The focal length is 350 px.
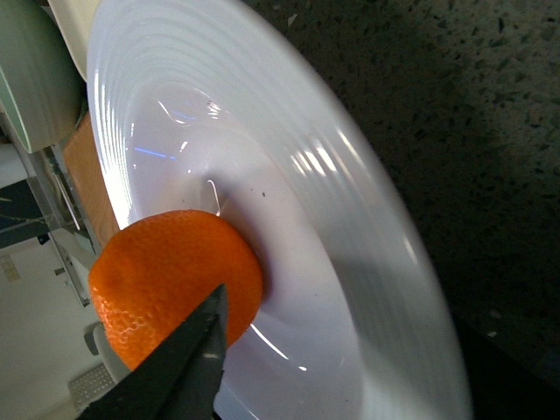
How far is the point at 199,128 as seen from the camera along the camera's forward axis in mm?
139

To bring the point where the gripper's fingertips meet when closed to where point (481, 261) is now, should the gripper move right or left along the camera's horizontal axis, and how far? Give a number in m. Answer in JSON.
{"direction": "right", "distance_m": 0.040}

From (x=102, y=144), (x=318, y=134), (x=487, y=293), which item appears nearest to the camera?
(x=318, y=134)

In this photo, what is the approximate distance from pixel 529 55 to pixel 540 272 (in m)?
0.04

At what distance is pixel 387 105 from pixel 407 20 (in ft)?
0.06

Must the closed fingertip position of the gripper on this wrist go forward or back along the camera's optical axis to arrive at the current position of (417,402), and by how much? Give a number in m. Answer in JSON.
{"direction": "back", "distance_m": 0.030}

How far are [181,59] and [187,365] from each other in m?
0.07

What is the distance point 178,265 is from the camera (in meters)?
0.13

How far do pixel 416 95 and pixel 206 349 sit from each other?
2.97 inches

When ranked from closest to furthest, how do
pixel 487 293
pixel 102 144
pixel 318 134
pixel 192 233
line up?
pixel 318 134 → pixel 487 293 → pixel 192 233 → pixel 102 144

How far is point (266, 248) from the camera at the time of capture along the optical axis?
0.15 m

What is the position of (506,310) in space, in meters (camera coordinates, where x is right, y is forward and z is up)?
(0.054, 0.082, -0.023)

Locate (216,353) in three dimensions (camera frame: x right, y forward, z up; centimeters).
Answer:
(-1.6, 8.8, -3.5)

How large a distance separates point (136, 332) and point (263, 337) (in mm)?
71

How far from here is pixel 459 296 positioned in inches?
3.58

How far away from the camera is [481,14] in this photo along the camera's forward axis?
6.5 centimetres

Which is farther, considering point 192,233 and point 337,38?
point 192,233

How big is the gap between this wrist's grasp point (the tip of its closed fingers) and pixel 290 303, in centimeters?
5.2

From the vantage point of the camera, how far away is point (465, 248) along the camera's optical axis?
0.09 m

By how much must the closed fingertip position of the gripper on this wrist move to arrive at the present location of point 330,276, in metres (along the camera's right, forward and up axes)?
(0.010, 0.021, 0.001)

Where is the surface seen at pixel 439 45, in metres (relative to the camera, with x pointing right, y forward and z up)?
(0.033, 0.072, 0.035)

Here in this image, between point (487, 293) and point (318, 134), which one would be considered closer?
point (318, 134)

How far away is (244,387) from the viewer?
18.0 centimetres

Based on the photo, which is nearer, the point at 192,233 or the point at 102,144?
the point at 192,233

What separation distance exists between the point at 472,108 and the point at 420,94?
1.2cm

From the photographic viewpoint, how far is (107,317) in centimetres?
12.8

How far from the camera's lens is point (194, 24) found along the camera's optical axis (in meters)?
0.07
